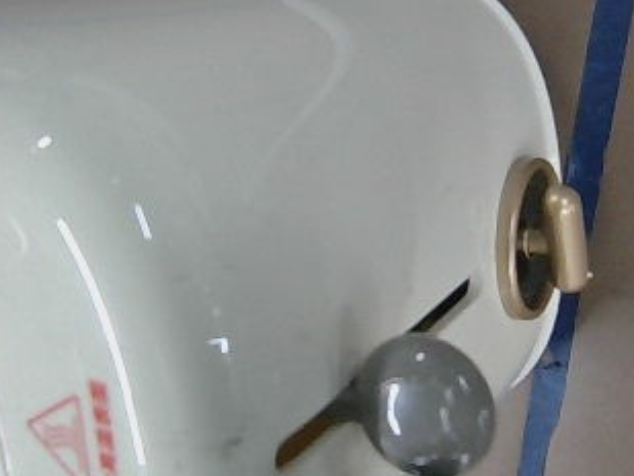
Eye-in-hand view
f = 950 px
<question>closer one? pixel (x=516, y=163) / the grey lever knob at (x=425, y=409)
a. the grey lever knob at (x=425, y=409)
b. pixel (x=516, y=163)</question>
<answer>a</answer>
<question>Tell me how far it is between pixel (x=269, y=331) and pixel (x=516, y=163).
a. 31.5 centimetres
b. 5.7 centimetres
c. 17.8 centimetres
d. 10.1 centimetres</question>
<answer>d</answer>
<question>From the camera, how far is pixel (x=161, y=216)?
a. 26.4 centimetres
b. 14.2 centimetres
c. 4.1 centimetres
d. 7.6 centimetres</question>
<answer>b</answer>
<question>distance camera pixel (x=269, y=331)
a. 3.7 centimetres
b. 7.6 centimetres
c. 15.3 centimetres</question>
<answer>c</answer>
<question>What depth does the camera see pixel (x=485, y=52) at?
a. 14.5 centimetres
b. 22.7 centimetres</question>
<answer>b</answer>
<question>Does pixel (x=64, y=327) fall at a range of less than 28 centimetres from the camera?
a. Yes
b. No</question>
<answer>a</answer>
